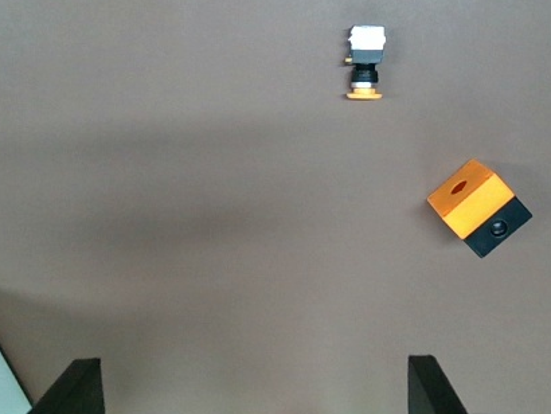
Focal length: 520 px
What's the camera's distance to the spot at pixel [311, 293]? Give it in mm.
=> ~654mm.
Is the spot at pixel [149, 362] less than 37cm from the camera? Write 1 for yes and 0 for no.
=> 0
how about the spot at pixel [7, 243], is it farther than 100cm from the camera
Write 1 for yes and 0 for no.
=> 0
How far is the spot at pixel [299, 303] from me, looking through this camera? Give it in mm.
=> ~658mm.
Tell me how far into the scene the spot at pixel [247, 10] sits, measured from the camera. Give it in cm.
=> ~55.4cm.
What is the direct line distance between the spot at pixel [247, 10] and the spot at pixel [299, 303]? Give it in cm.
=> ~35.4cm.
